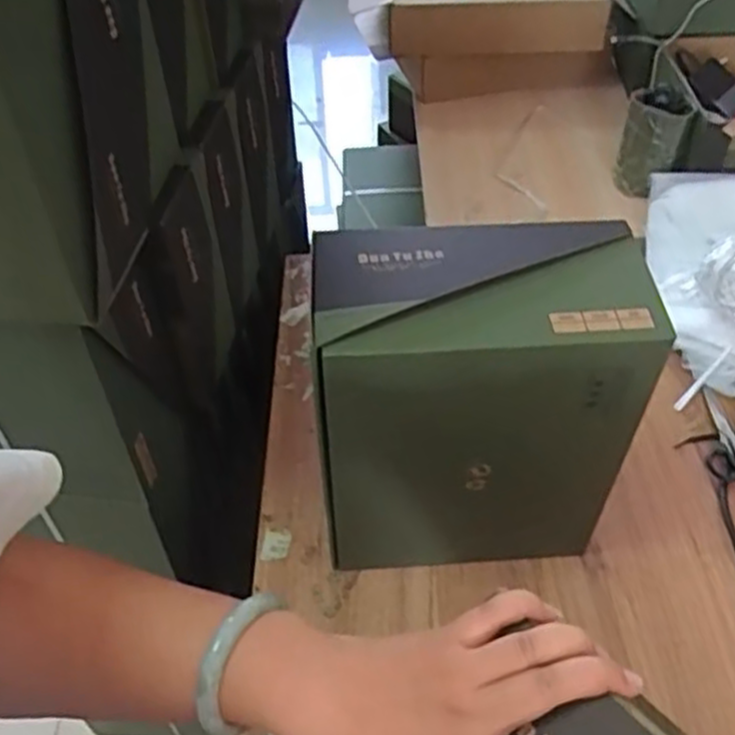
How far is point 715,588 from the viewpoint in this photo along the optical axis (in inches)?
29.98

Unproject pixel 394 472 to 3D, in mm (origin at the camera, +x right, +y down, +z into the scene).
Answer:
(23, 88, 647)

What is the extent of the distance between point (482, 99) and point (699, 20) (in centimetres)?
36.8

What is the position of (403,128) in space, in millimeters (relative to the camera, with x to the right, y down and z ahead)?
(83, -545, 1760)

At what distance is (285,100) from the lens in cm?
111.0

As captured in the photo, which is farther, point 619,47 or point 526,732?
point 619,47

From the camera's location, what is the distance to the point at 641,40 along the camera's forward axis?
4.082 ft

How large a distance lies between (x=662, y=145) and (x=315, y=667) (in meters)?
0.997

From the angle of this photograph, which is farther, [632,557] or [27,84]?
[632,557]

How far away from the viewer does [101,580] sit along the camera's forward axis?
1.262 ft

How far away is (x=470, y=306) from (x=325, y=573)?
35.8cm

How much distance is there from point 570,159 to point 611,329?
0.833 metres

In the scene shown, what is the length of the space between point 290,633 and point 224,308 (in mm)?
559

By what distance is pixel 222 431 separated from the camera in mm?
1122

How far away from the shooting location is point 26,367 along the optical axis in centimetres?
65.5

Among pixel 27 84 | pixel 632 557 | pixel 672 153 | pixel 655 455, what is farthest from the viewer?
pixel 672 153

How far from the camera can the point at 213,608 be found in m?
0.390

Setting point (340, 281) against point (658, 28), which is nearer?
point (340, 281)

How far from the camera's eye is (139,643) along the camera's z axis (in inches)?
14.74

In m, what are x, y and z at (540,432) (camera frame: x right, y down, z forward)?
(0.137, 0.052, 0.610)

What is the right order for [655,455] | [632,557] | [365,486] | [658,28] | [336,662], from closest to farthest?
[336,662], [365,486], [632,557], [655,455], [658,28]

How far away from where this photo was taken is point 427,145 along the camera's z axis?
138.8 centimetres

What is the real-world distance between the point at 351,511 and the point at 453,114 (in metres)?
0.921
